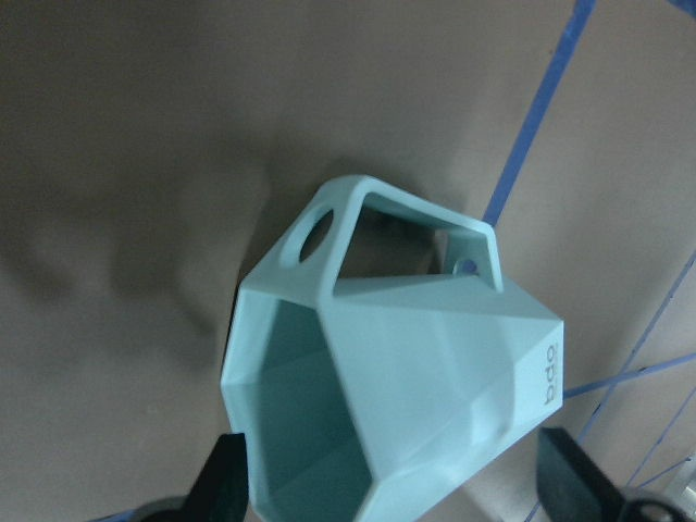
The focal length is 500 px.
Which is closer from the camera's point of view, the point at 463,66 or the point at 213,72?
the point at 213,72

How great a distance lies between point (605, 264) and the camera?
0.296m

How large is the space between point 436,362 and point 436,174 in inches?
3.00

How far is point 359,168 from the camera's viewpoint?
0.543 feet

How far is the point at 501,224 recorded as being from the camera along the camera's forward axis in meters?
0.223

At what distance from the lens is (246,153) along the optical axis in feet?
0.465

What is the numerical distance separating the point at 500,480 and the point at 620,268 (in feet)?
0.609

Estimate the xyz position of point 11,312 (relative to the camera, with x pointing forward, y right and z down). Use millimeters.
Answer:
(129, -87, 13)

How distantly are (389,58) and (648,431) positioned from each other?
574 mm

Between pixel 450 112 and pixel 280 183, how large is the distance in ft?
0.218

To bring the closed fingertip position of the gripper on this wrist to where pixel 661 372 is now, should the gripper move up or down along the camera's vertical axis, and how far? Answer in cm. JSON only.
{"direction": "down", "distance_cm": 4.5}

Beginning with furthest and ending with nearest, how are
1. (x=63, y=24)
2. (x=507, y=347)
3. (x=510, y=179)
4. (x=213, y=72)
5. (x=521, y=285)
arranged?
(x=521, y=285)
(x=510, y=179)
(x=507, y=347)
(x=213, y=72)
(x=63, y=24)

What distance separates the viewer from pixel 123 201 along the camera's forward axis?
131 millimetres

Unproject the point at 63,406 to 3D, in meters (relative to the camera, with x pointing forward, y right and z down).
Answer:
(0.151, -0.086, 0.043)

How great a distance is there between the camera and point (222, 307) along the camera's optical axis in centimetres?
16.4

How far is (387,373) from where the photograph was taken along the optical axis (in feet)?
0.421

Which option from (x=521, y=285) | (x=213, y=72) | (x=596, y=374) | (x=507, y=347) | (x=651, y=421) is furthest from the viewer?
(x=651, y=421)

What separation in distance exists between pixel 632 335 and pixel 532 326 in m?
0.257

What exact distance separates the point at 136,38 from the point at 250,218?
5.7 cm

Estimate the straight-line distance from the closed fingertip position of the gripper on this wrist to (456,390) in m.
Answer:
0.035

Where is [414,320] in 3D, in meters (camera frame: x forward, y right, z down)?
(0.143, 0.018, 0.016)

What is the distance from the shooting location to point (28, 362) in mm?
138

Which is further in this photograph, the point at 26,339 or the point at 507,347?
the point at 507,347

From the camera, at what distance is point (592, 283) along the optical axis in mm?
300

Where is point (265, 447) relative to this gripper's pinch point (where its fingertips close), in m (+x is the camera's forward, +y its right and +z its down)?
(0.015, -0.042, 0.007)

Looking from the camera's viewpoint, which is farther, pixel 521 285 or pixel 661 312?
pixel 661 312

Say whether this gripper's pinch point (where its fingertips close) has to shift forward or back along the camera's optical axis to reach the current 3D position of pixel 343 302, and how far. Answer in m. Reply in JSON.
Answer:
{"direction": "back", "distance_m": 0.029}
